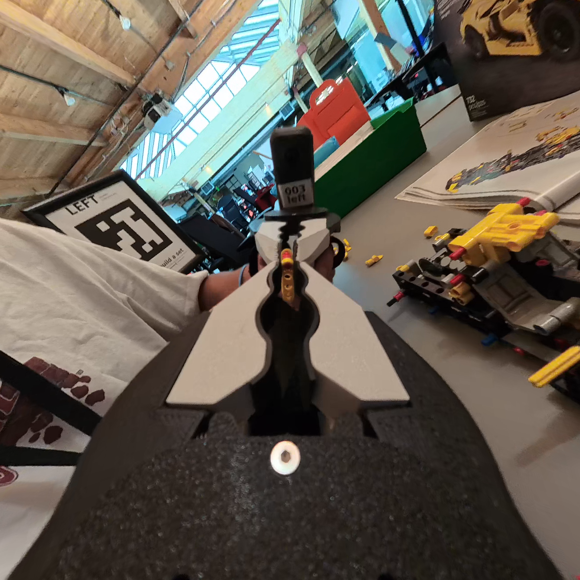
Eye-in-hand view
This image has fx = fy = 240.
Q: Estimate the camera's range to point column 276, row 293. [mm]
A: 129
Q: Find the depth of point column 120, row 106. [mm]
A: 3711
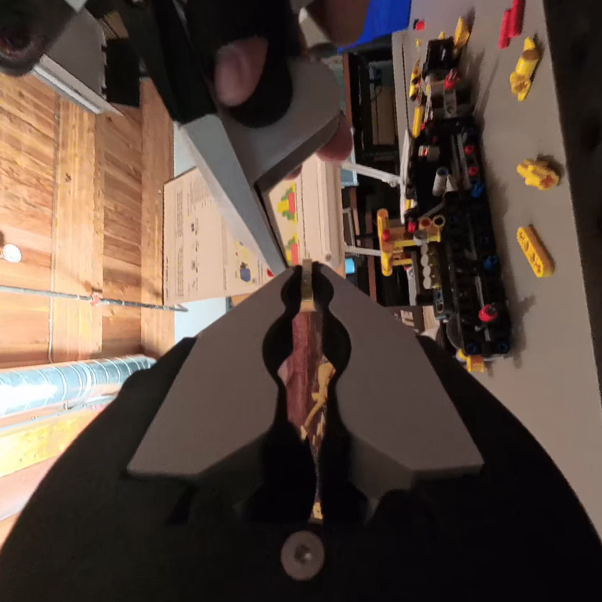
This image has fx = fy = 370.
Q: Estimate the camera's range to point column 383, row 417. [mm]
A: 73
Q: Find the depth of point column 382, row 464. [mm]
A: 66
